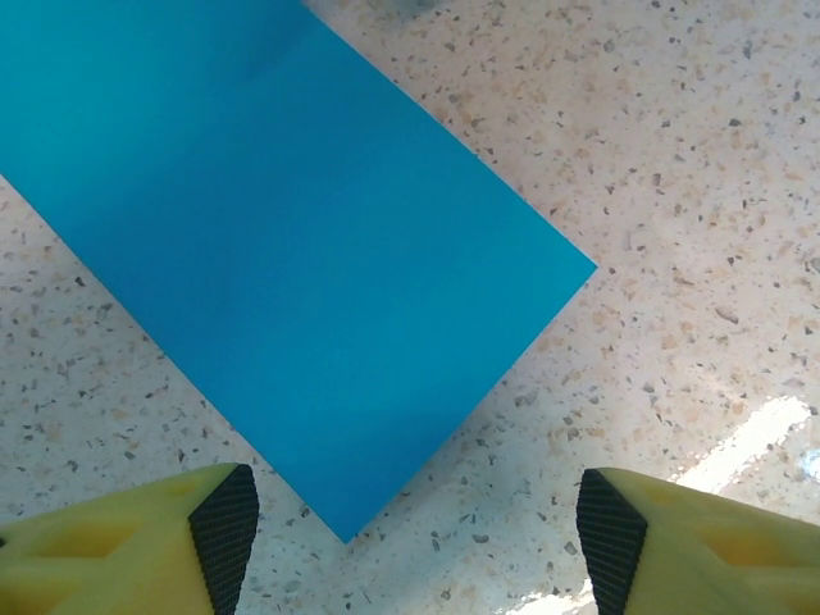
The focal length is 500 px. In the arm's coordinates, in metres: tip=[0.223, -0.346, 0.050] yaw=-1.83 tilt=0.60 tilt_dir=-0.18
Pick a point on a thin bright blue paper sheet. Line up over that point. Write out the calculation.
Thin bright blue paper sheet: pixel (326, 262)
Going straight down, the gripper lands at: (426, 454)
Offset right in the image ≈ -0.028 m
Offset up in the image ≈ 0.052 m
Image right, in the arm's axes = (cos(yaw), sin(yaw)) = (cos(-1.83), sin(-1.83)) = (-0.256, -0.967)
Image up, in the arm's axes = (-sin(yaw), cos(yaw)) = (0.967, -0.256)
Move = offset right × image right + offset up × image up = -0.028 × (-0.256, -0.967) + 0.052 × (0.967, -0.256) = (0.057, 0.014) m
Goal = tip + move = (0.223, -0.346) + (0.057, 0.014) = (0.280, -0.332) m
Distance to move = √(0.057² + 0.014²) = 0.059 m
Lined up to begin with (within 0.02 m)? 0.059 ≥ 0.02, so no
